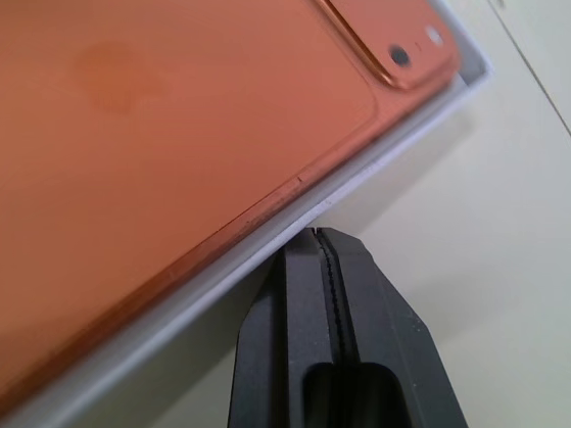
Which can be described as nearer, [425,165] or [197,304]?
[197,304]

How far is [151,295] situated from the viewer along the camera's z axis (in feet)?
0.231

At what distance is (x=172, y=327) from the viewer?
7.3 cm

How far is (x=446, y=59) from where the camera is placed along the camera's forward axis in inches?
4.60

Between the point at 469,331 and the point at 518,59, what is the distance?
0.443 feet

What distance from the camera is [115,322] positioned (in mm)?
68

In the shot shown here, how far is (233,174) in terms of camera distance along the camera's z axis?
8.2 cm

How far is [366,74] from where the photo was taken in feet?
0.339

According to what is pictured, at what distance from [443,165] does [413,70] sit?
3.4 cm

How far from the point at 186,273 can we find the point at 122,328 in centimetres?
1.4

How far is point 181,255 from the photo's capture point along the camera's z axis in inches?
2.92

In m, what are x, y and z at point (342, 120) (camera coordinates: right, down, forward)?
(0.014, -0.023, 0.098)

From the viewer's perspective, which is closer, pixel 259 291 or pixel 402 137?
pixel 259 291

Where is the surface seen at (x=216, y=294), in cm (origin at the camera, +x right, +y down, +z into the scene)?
(-1.3, 1.5, 7.7)

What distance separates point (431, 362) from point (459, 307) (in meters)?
0.059

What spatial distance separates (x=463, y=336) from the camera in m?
0.111

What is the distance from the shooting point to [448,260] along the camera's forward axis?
117mm

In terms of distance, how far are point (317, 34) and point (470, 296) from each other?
85mm

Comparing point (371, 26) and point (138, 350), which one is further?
point (371, 26)

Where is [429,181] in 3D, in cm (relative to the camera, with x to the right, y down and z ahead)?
(4.3, -1.0, 12.1)
